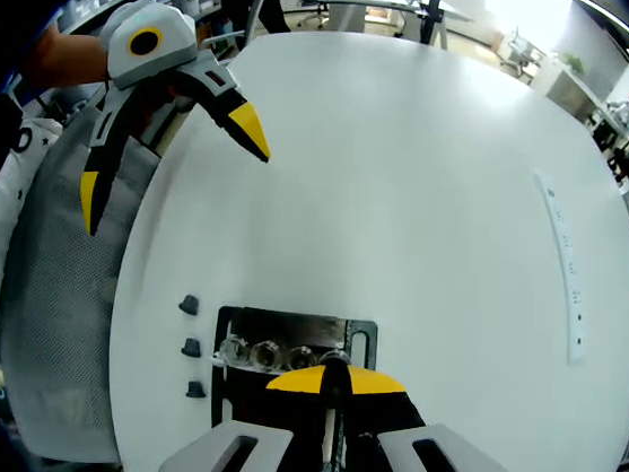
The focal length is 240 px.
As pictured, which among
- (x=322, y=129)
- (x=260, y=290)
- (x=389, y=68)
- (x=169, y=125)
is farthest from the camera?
(x=169, y=125)

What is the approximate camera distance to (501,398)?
14.6 cm

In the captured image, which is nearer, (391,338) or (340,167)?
(391,338)

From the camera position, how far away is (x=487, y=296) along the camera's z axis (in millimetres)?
193

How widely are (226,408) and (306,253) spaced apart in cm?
16.3

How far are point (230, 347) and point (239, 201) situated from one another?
155mm

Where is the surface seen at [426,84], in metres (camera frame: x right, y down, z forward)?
(0.199, -0.287, 0.345)

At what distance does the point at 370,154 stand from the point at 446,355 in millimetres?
231

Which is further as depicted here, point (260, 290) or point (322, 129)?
point (322, 129)

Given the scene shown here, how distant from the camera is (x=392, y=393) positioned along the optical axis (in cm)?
7.3

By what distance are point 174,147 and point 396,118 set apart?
0.325m

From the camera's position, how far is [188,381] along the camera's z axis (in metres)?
0.174

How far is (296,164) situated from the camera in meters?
0.265

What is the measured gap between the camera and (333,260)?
21.7 centimetres

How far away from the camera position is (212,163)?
275 millimetres

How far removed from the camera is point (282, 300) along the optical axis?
204mm

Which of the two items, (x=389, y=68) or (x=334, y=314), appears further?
(x=389, y=68)

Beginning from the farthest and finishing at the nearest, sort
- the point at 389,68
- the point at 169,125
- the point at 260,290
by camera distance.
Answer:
the point at 169,125, the point at 389,68, the point at 260,290

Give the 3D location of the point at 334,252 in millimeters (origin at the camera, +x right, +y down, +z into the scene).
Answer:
(19, 15, 220)

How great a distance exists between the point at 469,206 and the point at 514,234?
0.242 feet

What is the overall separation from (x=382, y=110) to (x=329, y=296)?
270mm

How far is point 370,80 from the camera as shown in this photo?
342 mm

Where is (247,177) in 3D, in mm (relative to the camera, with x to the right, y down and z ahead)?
(-76, -66, 261)
